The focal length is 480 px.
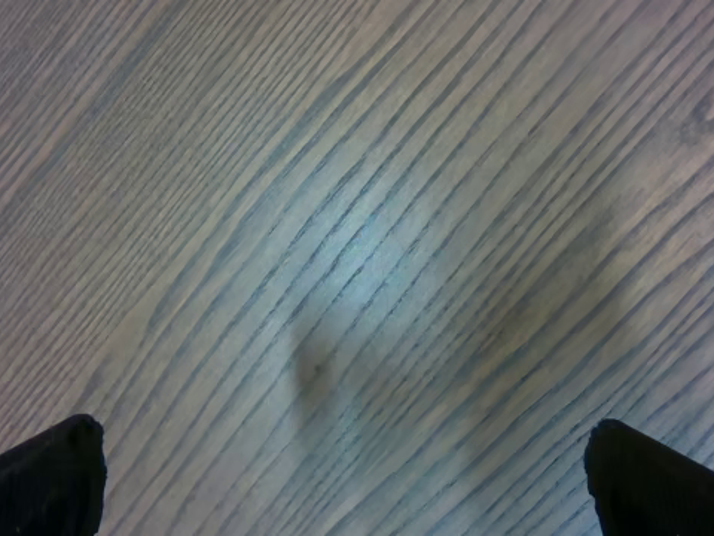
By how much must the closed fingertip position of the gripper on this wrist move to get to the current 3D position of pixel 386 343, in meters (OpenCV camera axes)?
(0.012, -0.004, 0.101)

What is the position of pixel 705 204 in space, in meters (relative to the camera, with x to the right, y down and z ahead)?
(0.130, -0.024, 0.178)

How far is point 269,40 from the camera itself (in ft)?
0.68

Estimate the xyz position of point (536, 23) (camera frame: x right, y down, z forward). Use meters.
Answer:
(0.071, -0.097, 0.189)

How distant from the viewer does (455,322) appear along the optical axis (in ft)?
0.63

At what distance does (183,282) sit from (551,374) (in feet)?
0.51

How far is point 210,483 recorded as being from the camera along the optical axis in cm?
20.7

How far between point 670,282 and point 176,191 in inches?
8.03

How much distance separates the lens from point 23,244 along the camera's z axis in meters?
0.23

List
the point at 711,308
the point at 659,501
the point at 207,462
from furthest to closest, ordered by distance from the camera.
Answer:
the point at 207,462 > the point at 711,308 > the point at 659,501

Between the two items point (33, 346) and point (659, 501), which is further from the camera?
point (33, 346)

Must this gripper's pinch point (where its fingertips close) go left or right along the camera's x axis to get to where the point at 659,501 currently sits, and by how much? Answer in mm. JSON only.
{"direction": "right", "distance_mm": 47}

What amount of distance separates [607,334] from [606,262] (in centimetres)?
2.7

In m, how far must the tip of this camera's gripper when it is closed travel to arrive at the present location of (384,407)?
0.10

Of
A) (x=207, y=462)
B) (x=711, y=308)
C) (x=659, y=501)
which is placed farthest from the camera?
(x=207, y=462)

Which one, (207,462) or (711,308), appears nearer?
(711,308)

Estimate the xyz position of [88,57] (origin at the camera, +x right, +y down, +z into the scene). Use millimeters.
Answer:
(-125, -98, 222)

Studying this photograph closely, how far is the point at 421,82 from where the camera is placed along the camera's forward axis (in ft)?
0.64

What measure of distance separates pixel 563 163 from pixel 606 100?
0.03m

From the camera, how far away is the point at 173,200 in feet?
0.70

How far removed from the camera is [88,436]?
8.9 centimetres

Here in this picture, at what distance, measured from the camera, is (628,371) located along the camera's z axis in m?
0.18

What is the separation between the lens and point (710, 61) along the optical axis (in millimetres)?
179

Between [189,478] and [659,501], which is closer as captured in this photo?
[659,501]

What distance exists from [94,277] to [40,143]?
0.07 meters

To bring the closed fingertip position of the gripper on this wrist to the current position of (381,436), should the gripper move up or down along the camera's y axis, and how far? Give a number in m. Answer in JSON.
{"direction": "down", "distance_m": 0.034}

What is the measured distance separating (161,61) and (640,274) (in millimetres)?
220
